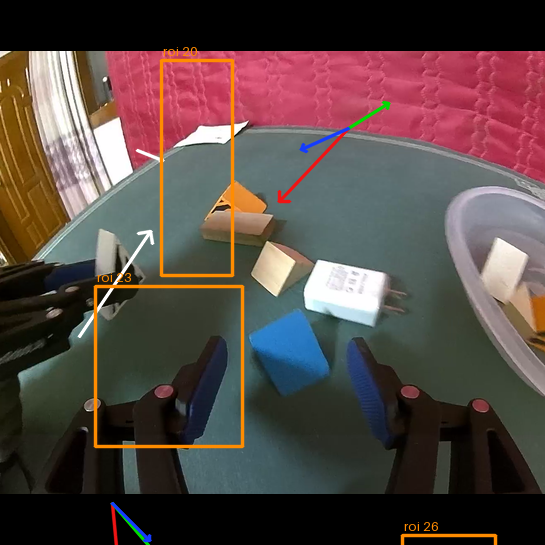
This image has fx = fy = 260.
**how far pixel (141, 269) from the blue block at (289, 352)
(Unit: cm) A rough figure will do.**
16 centimetres

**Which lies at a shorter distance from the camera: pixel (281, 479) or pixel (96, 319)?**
pixel (281, 479)

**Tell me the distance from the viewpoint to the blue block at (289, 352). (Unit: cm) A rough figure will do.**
12 centimetres

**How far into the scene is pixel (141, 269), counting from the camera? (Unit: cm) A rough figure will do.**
21 centimetres

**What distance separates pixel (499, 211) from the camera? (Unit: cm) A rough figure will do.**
17 centimetres

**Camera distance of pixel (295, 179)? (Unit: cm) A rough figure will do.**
28 centimetres

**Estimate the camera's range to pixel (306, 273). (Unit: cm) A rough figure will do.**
17 centimetres

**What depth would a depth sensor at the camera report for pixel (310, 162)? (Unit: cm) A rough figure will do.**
31 centimetres

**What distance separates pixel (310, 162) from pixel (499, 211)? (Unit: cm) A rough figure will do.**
23 centimetres

